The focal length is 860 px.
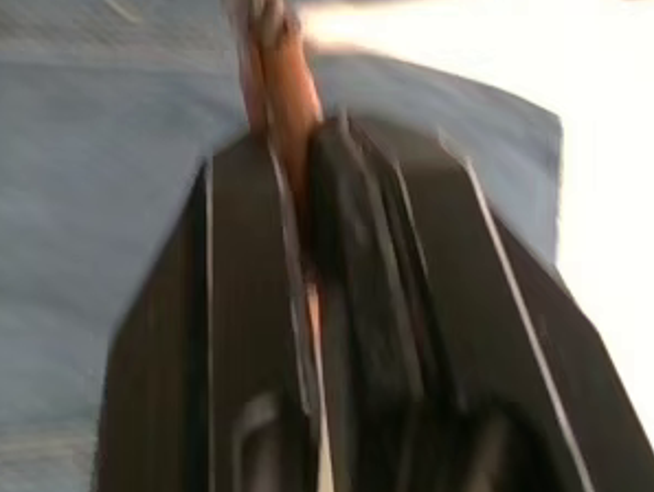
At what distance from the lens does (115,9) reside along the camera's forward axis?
22.1cm

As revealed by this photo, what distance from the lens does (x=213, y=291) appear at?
2.64 inches

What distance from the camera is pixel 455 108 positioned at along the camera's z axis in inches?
12.06

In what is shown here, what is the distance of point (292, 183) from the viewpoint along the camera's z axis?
0.08 m

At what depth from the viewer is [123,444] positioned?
60 millimetres

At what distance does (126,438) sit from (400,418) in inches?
0.76

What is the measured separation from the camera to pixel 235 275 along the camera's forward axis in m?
0.07

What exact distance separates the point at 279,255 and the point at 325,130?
0.060ft

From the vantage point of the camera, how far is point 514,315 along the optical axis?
67mm

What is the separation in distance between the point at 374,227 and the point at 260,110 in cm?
2.5

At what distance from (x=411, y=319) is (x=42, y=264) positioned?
0.16 m

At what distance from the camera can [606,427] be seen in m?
0.06

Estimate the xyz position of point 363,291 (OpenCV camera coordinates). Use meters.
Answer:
(0.003, 0.003, 0.068)

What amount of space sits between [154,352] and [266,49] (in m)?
0.04

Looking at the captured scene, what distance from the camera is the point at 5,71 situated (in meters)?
0.20

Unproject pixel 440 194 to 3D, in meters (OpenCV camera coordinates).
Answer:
(0.009, -0.004, 0.074)

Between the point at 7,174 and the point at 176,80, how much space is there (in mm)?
58

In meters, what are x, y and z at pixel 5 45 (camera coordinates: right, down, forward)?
(-0.077, -0.048, 0.197)
